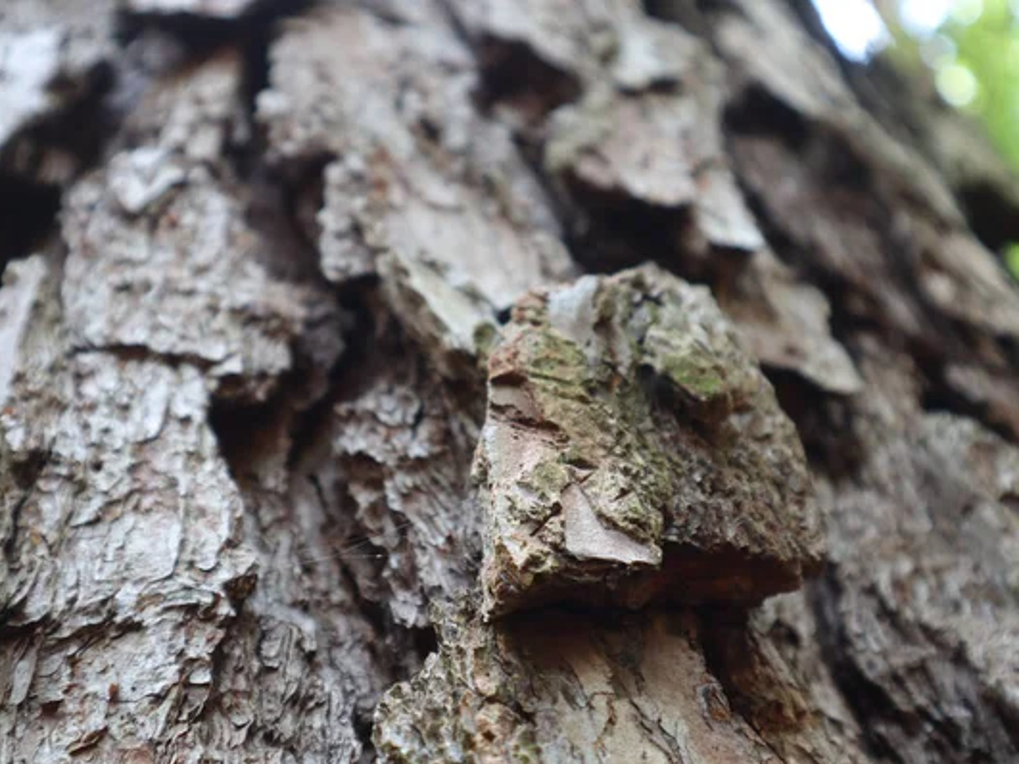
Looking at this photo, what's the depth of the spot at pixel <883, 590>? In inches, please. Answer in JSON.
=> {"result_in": 7.4}
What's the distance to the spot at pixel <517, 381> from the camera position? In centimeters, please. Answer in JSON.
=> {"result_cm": 15.7}
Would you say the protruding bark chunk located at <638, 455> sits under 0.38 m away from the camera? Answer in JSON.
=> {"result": true}
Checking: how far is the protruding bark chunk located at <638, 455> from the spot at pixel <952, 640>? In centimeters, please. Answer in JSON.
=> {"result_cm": 7.0}
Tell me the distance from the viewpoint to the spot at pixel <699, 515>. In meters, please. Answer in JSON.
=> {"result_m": 0.154}
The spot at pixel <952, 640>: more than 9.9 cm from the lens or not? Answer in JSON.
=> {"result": true}
